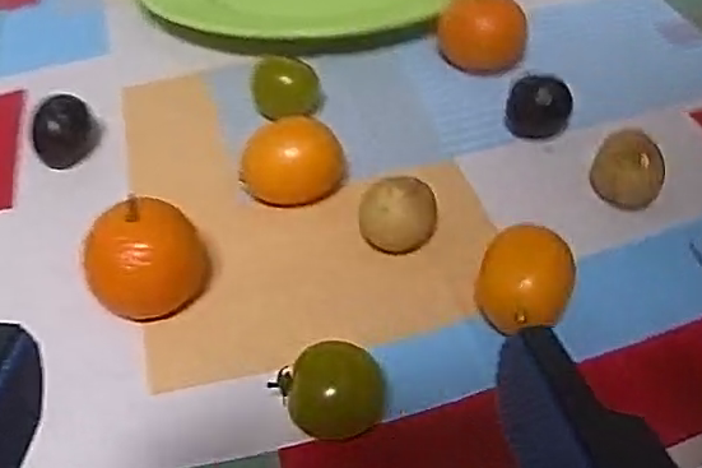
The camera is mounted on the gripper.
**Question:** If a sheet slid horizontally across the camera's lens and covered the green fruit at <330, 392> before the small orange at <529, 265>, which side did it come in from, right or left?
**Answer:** Left.

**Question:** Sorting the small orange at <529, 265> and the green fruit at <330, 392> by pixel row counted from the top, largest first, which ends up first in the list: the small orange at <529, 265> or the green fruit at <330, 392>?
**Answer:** The green fruit.

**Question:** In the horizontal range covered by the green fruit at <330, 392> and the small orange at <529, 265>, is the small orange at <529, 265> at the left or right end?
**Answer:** Right.

